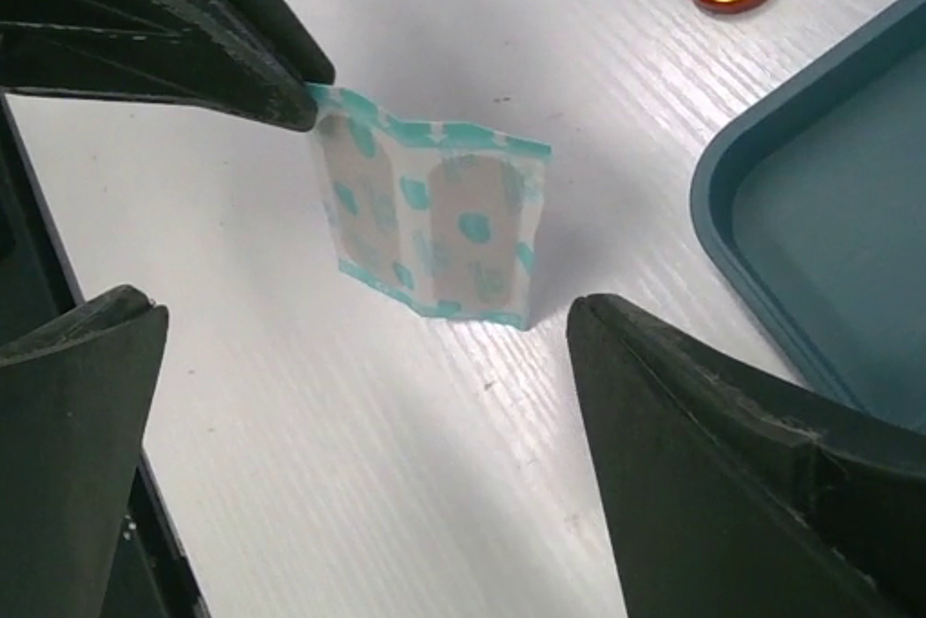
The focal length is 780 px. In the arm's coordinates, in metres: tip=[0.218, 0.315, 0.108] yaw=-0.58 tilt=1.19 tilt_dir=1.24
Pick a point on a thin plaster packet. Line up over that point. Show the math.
Thin plaster packet: at (434, 211)
Going straight down, the gripper lands at: (543, 348)
Offset right in the picture: about -0.004 m
Offset up in the picture: about 0.028 m
Picture right, in the arm's axes = (cos(yaw), sin(yaw)) = (cos(-0.58), sin(-0.58)) = (0.836, -0.548)
Picture up, in the arm's axes = (-sin(yaw), cos(yaw)) = (0.548, 0.836)
Move = offset right * picture right + offset up * picture up = -0.004 * (0.836, -0.548) + 0.028 * (0.548, 0.836) = (0.012, 0.026) m
New position = tip + move = (0.218, 0.315) + (0.012, 0.026) = (0.230, 0.341) m
Length of the move = sqrt(0.012^2 + 0.026^2) = 0.029 m
Lined up before moving (within 0.02 m)? 0.029 >= 0.02, so no
